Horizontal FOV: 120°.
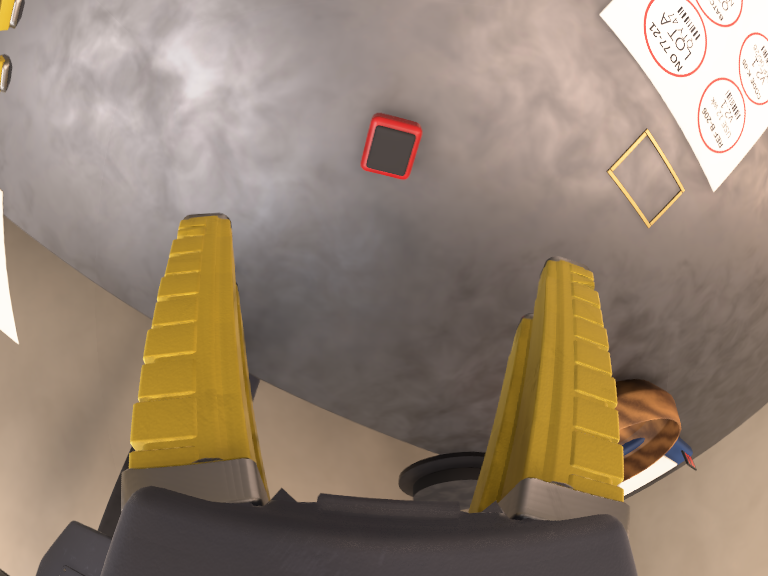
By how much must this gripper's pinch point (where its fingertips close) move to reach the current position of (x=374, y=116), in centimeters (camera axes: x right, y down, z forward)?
(-0.9, -13.7, 13.4)

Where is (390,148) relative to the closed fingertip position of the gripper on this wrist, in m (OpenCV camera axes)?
(0.004, -0.109, 0.137)

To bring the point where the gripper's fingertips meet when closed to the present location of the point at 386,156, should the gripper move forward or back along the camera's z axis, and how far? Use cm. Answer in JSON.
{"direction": "forward", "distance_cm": 14.1}

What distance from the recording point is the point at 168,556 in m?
0.036

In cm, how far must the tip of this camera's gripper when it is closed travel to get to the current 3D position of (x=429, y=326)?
30.5

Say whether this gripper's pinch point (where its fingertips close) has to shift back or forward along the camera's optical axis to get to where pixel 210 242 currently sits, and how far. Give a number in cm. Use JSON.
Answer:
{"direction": "back", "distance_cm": 3.6}

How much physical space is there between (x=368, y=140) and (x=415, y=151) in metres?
0.040

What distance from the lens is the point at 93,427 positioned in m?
0.808

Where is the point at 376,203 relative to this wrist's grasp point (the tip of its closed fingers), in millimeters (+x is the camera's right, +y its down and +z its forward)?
(-8, -78, 204)

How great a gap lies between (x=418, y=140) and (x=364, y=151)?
1.81 inches

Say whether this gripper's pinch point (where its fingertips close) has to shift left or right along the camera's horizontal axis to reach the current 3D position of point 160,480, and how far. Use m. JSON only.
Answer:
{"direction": "left", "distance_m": 0.038}

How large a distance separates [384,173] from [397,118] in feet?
0.161

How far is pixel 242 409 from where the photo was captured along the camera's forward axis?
0.216 ft

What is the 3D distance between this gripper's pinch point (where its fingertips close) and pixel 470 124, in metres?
0.224

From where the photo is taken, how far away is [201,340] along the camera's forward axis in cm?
7.7

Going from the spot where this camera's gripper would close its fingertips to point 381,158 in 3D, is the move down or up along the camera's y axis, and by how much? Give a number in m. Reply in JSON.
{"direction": "up", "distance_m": 0.102}

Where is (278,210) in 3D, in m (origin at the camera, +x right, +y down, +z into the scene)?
(-0.107, -0.078, 0.357)

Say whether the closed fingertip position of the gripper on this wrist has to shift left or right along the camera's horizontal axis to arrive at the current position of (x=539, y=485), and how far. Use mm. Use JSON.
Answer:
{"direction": "right", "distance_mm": 27}

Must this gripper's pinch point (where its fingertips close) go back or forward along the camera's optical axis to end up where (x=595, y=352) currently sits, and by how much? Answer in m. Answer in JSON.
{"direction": "back", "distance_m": 0.057}

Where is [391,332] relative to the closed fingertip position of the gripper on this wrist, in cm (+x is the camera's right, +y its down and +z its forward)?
(0.8, 5.9, 30.3)
